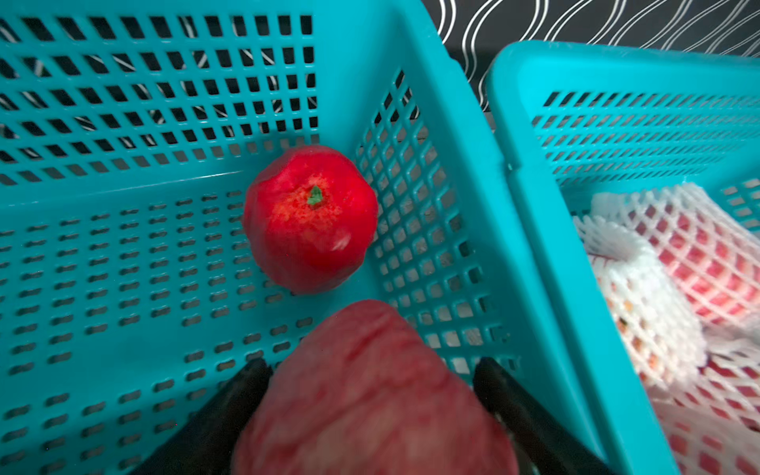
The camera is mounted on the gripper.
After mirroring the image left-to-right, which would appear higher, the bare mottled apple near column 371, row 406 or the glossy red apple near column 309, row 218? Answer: The glossy red apple
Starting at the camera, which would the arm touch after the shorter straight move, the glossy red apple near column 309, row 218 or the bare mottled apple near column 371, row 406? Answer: The bare mottled apple
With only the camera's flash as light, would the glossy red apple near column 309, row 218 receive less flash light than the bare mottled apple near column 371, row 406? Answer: Yes
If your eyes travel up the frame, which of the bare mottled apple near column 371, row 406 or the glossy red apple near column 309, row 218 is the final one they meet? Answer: The glossy red apple
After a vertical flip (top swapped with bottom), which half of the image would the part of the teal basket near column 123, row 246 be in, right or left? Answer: Left
